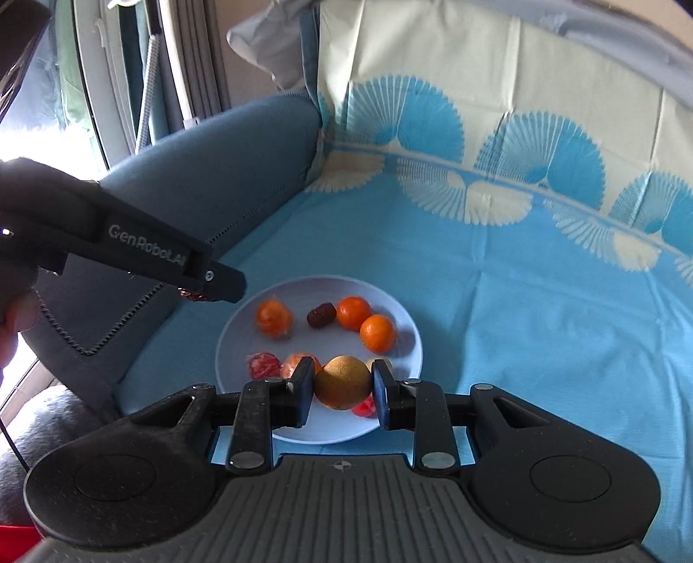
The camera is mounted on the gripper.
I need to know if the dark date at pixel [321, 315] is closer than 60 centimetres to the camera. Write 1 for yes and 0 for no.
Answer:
1
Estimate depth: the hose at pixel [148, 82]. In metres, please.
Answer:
0.531 metres
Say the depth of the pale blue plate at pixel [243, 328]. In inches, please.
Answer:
12.7 inches
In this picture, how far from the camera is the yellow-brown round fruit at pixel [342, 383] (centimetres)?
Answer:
12.1 centimetres
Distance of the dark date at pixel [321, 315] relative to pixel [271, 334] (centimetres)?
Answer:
5.5 centimetres
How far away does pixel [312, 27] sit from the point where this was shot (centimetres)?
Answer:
51.1 centimetres
